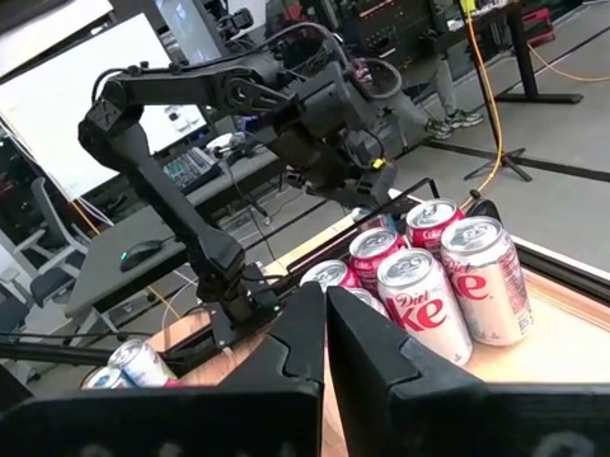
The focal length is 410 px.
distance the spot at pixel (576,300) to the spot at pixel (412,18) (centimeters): 214.3
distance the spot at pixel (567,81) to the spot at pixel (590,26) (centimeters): 114.9
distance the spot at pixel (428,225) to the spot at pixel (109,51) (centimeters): 322.5
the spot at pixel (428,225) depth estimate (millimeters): 431
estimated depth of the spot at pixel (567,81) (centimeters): 299.0
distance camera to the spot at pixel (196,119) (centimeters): 302.3
